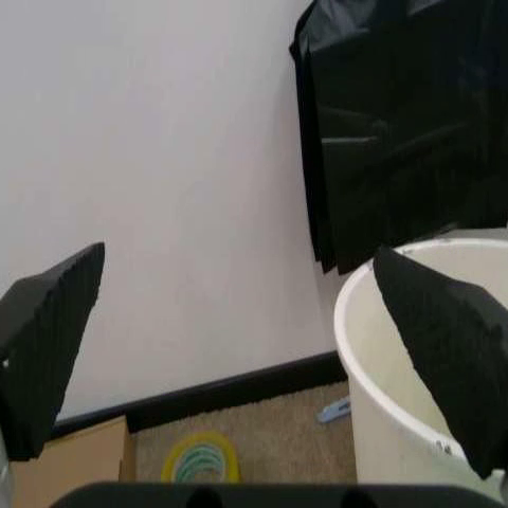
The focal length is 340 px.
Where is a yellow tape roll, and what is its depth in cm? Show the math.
Position in the image: (203, 450)
Edge pixels: (167, 457), (236, 457)
Size in pixels = 236 − 167 = 69 px
Real size ≈ 11.4 cm
Depth = focal length × real size / size in pixels = 340 × 11.4 / 69 = 56.2 cm
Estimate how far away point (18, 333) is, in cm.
7.8
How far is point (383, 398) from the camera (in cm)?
26.6
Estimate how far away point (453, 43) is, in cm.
43.6
